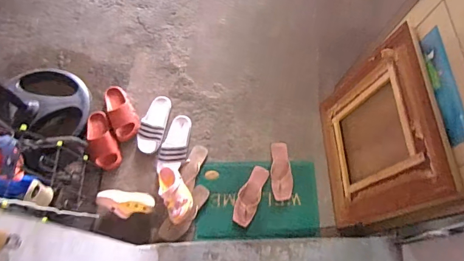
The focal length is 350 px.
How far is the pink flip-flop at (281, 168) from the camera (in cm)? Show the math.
Opposite edges: (278, 142), (283, 201)
Actual size: about 25.1 cm
Size in pixels = sqrt((283 - 278)^2 + (201 - 142)^2) = 59 px
Distance from the camera = focal length * actual size / size in pixels = 350 * 25.1 / 59 = 148.9 cm
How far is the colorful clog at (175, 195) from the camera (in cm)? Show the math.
Opposite edges: (163, 167), (185, 217)
Actual size: about 22.2 cm
Size in pixels = sqrt((185 - 163)^2 + (217 - 167)^2) = 55 px
Distance from the camera = focal length * actual size / size in pixels = 350 * 22.2 / 55 = 141.3 cm
